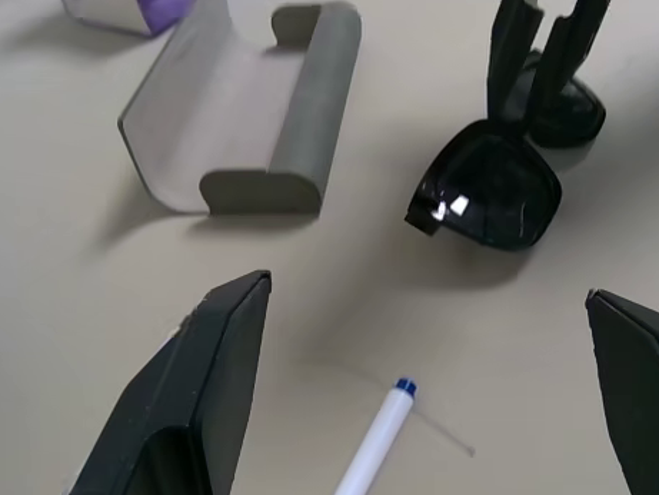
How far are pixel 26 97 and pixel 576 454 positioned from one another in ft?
1.308

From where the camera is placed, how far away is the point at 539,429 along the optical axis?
19.3 centimetres

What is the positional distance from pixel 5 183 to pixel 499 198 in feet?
0.915

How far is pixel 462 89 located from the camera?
0.328 meters

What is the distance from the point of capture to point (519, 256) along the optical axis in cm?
24.5

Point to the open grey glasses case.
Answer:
(245, 119)

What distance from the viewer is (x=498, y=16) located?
0.842 ft

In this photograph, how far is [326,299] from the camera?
0.814 feet

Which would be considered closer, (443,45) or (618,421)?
(618,421)

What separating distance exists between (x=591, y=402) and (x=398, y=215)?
123 millimetres

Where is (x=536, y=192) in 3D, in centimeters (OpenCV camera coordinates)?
(9.4, -2.5, 24.8)

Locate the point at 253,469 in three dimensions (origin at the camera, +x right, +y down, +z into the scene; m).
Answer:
(-0.027, 0.081, 0.204)

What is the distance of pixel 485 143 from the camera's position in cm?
26.1

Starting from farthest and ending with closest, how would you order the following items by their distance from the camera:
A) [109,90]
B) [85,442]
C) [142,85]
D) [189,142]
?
[109,90] > [189,142] > [142,85] > [85,442]

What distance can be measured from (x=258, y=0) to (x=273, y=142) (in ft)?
0.563

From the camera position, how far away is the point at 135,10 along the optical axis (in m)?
0.408

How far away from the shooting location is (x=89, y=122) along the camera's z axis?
369 millimetres

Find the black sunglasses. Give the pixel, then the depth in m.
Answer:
(493,189), 0.249 m

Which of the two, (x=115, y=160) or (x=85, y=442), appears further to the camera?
(x=115, y=160)
